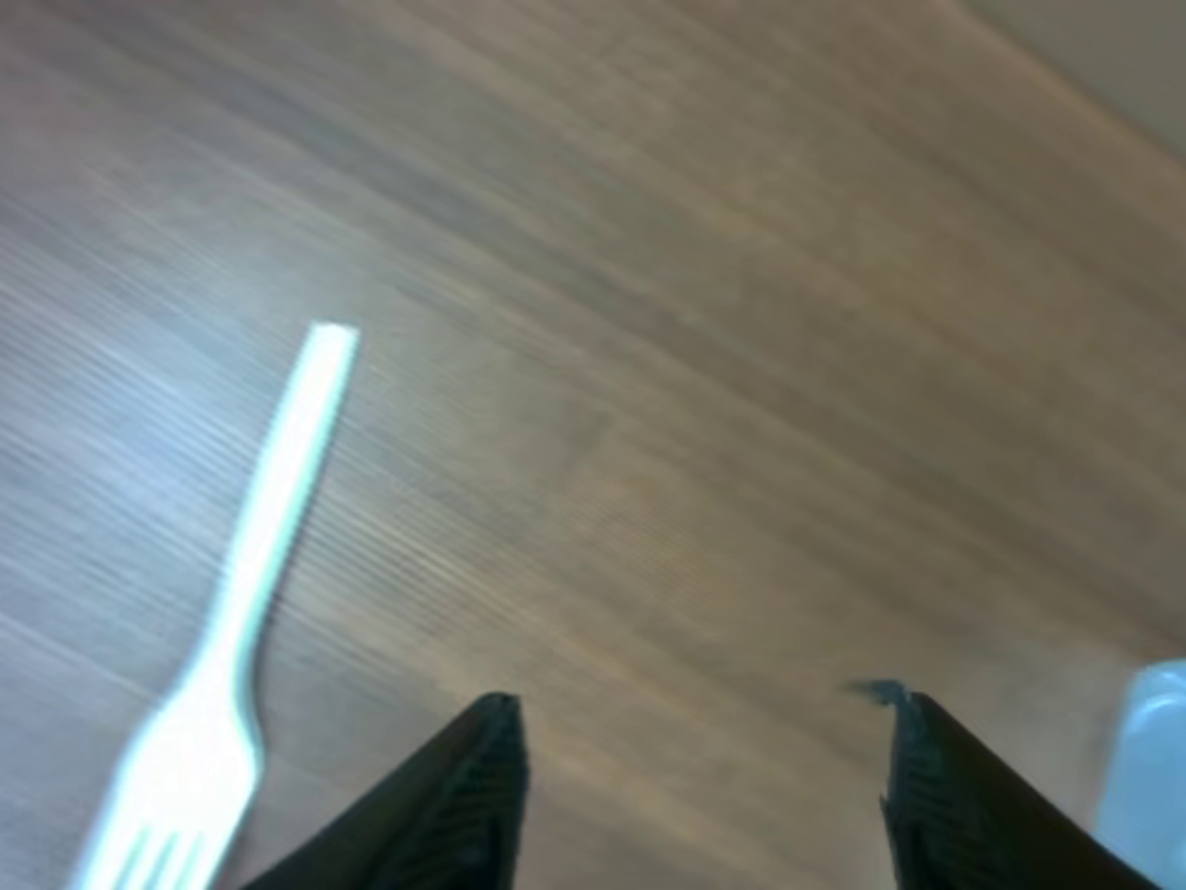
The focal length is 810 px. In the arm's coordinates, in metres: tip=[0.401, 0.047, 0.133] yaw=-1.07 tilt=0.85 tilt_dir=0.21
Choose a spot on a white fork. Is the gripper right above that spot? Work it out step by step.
White fork: pixel (245, 621)
Going straight down, the gripper lands at: (548, 730)
Gap right in the image ≈ -0.082 m
Gap up in the image ≈ 0.027 m
Image right, in the arm's axes = (cos(yaw), sin(yaw)) = (cos(-1.07), sin(-1.07)) = (0.480, -0.877)
Image up, in the arm's axes = (-sin(yaw), cos(yaw)) = (0.877, 0.480)
Move = gap right * image right + gap up * image up = -0.082 * (0.480, -0.877) + 0.027 * (0.877, 0.480) = (-0.016, 0.085) m
Target = tip + move = (0.401, 0.047) + (-0.016, 0.085) = (0.385, 0.132) m
Length of the move = sqrt((-0.016)^2 + 0.085^2) = 0.086 m
Lined up (within 0.02 m)? 0.086 >= 0.02, so no
